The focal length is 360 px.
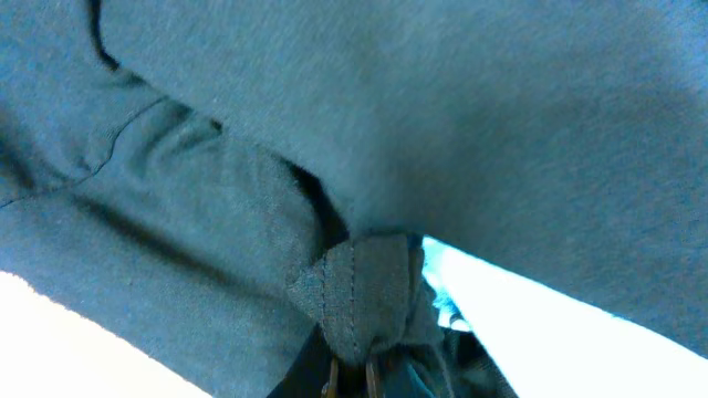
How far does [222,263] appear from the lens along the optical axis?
0.15 metres

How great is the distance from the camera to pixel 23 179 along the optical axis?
0.15 metres

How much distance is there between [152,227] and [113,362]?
2.94 inches

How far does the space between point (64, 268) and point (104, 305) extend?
0.082ft

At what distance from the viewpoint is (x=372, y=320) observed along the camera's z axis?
0.271 ft

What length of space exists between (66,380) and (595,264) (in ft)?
0.76

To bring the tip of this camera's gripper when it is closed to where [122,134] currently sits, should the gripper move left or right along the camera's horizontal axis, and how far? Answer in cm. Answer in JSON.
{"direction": "left", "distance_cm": 9.3}

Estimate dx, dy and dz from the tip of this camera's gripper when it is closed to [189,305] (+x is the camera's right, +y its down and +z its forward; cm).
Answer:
(-6.6, 1.0, 5.2)

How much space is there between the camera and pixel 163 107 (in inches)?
5.44

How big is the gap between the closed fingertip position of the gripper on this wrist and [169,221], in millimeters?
97

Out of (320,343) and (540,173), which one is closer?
(320,343)

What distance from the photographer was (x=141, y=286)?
0.500ft

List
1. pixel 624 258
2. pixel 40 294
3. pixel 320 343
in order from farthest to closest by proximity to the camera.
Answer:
pixel 40 294, pixel 624 258, pixel 320 343

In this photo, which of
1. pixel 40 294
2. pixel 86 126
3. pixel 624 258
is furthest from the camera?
pixel 40 294

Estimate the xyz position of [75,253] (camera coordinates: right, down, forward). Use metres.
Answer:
(-0.122, 0.025, 0.157)

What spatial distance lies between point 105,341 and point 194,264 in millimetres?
68

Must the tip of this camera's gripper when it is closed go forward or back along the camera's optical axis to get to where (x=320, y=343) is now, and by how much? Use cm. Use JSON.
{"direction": "back", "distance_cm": 2.3}

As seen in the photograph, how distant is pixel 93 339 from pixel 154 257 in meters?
0.06

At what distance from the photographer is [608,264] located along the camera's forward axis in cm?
9.6

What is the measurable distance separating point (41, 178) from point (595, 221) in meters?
0.21

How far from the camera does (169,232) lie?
15.1cm

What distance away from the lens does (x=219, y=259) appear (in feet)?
0.48

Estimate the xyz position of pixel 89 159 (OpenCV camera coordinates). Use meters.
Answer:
(-0.110, -0.016, 0.149)

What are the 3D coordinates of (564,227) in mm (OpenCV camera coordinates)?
(59, 8, 98)

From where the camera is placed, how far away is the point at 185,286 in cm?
14.9
